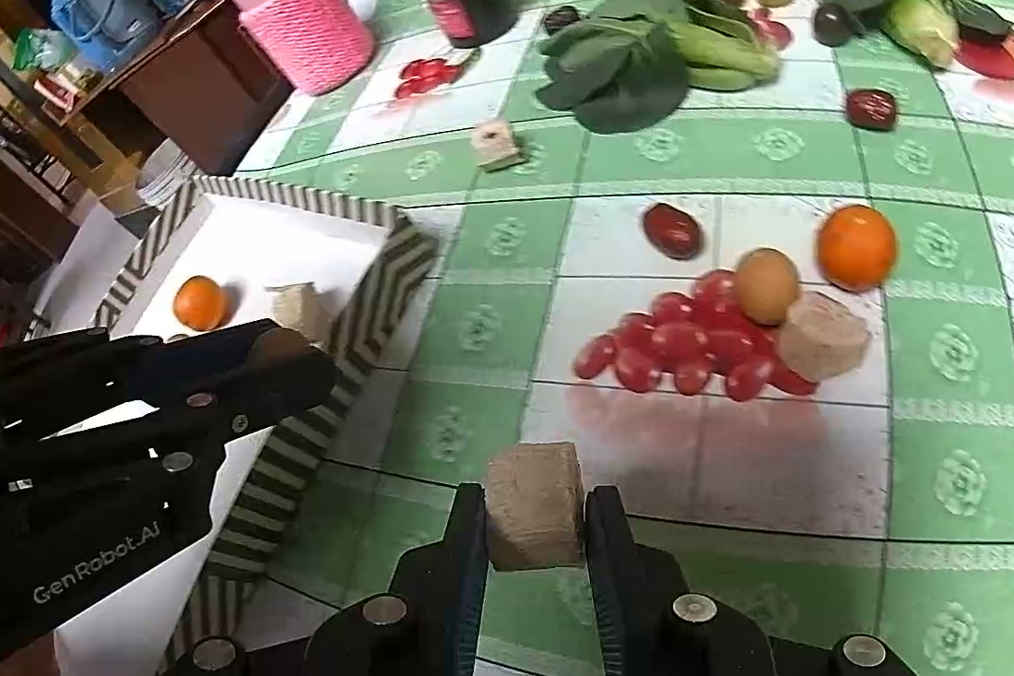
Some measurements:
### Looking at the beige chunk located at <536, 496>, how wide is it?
1.9 cm.

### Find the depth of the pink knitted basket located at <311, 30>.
36.0 cm.

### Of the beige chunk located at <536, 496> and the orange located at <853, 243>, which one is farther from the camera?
The orange.

